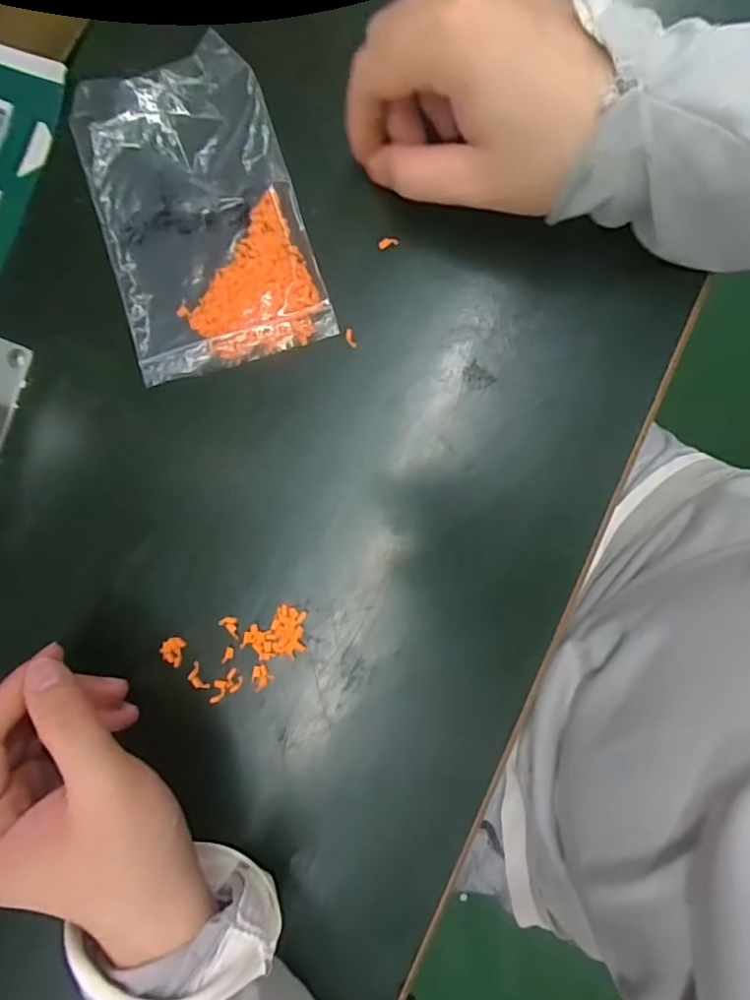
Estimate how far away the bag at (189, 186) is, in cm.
27.6
